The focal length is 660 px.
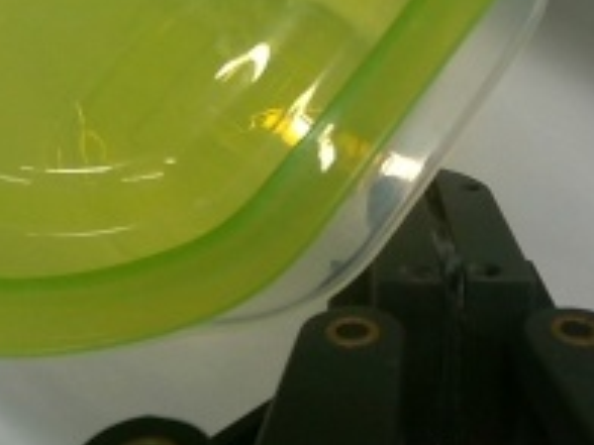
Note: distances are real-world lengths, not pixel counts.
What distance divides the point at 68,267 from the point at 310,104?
0.181 feet

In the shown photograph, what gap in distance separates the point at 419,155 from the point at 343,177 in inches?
0.59

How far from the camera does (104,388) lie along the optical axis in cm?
12.5

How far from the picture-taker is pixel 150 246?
125 mm

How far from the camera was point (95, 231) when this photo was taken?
0.129 m

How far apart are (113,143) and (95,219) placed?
0.017 meters

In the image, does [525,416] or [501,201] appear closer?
[525,416]

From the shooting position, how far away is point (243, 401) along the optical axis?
0.109 metres

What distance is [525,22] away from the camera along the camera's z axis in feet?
0.432

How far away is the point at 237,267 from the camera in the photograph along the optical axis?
11.4 centimetres

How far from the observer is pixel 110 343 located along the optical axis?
0.381 ft

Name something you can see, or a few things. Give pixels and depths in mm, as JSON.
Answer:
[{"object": "lime-green lid", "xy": [107, 52], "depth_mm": 148}]

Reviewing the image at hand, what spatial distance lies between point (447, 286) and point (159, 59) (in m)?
0.092

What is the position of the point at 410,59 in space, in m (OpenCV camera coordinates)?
(0.022, -0.031, 0.123)

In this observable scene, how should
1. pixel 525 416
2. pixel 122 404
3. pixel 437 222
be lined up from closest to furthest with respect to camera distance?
pixel 525 416 < pixel 437 222 < pixel 122 404

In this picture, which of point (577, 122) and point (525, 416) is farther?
point (577, 122)

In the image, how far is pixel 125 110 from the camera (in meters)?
0.140

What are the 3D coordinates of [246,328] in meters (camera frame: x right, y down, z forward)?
(-0.008, 0.018, 0.115)
